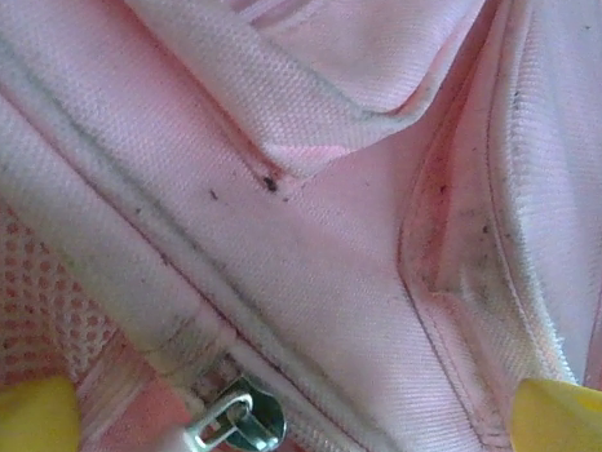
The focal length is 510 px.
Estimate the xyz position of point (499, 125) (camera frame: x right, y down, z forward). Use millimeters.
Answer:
(45, -23, 117)

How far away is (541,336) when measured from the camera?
106mm

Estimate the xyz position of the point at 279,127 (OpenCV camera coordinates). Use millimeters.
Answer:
(-3, -16, 82)

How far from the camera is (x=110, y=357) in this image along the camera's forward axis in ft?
0.270

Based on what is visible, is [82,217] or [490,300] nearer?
[82,217]

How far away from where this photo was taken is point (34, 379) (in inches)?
3.21

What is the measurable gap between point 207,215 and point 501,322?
0.065 m

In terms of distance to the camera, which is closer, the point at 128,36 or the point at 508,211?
the point at 128,36

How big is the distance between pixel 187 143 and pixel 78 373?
4.2 centimetres

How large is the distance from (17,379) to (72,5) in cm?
5.9

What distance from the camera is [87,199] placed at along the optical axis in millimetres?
73

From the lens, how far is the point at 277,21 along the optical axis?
0.275 feet

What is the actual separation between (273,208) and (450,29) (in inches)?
2.26

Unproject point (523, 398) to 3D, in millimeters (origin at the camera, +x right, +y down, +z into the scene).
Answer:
(39, 30, 91)

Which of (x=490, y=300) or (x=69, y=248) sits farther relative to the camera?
(x=490, y=300)

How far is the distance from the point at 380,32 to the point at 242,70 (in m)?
0.034

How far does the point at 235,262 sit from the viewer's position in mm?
84

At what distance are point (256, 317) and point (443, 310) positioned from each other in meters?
0.045

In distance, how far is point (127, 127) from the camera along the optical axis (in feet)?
0.252

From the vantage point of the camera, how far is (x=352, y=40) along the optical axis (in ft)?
0.304

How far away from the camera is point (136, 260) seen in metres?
0.076
